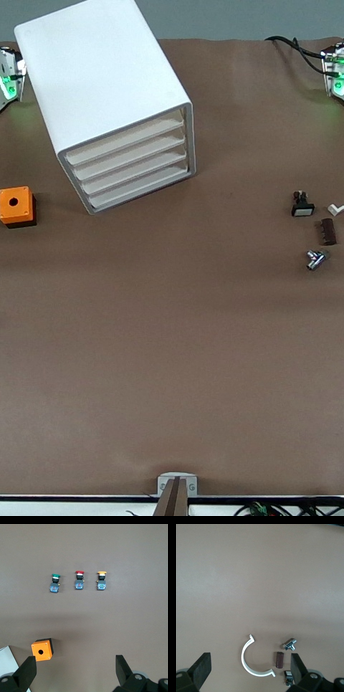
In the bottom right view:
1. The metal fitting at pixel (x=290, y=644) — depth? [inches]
About 21.7 inches.
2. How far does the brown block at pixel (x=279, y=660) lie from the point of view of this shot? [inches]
About 21.6 inches.
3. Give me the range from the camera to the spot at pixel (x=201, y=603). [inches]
About 21.2 inches.
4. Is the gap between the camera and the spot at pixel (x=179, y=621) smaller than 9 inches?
No.
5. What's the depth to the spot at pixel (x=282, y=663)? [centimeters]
About 57.3 centimeters.
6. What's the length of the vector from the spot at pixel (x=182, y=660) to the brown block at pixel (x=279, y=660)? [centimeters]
About 39.6 centimeters.
